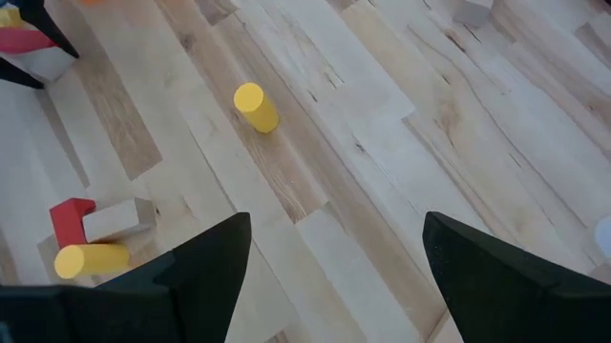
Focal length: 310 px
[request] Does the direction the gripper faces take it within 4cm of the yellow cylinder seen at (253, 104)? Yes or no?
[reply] No
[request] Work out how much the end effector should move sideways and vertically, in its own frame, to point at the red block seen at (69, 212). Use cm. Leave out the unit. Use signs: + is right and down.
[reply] (-26.2, 9.4)
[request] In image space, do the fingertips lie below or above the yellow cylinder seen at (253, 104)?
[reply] Below
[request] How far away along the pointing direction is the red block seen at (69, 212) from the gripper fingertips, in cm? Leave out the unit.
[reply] 19.0
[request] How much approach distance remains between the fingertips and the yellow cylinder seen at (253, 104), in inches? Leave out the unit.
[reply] 7.7
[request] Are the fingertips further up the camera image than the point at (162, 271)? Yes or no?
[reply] Yes
